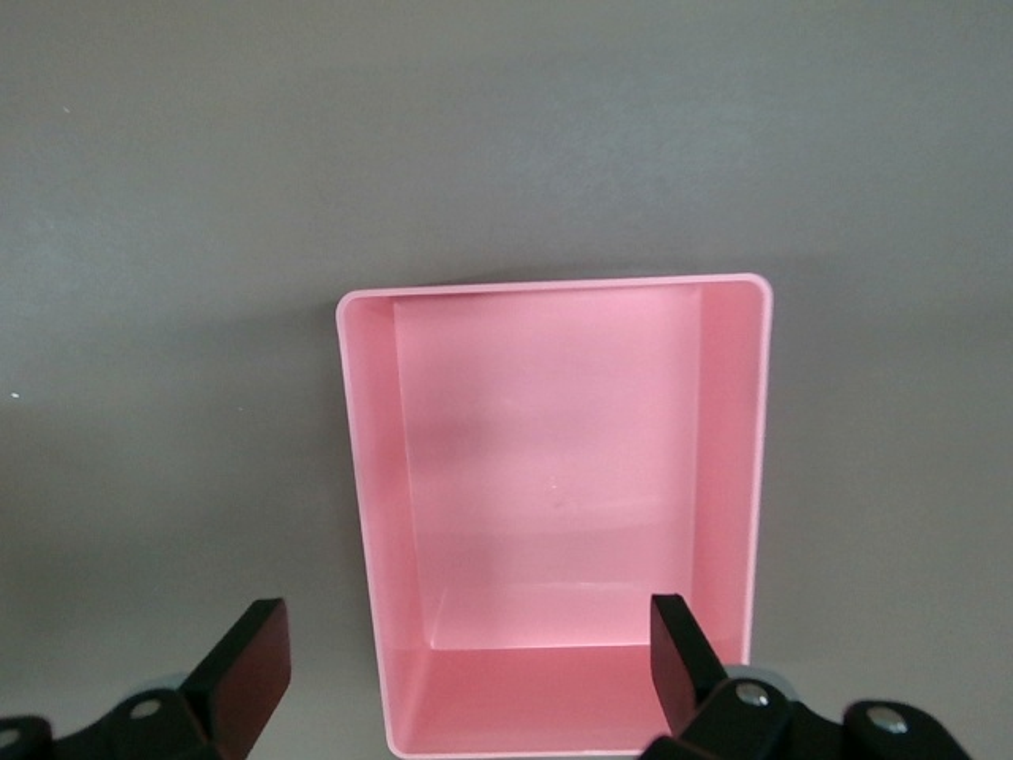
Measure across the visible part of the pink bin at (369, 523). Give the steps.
Physical span: about 24.2 cm
Edge pixels: (361, 527), (758, 511)
Span in the image = sqrt((758 - 361)^2 + (527 - 511)^2) = 397 px
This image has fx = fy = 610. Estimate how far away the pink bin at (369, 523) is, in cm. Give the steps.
Depth = focal length * physical span / span in the image = 610 * 24.2 / 397 = 37.2 cm
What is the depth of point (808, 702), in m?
0.515
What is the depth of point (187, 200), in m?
0.422
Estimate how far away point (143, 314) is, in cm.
44.3
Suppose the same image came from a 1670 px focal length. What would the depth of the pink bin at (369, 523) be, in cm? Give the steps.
Depth = focal length * physical span / span in the image = 1670 * 24.2 / 397 = 101.8 cm
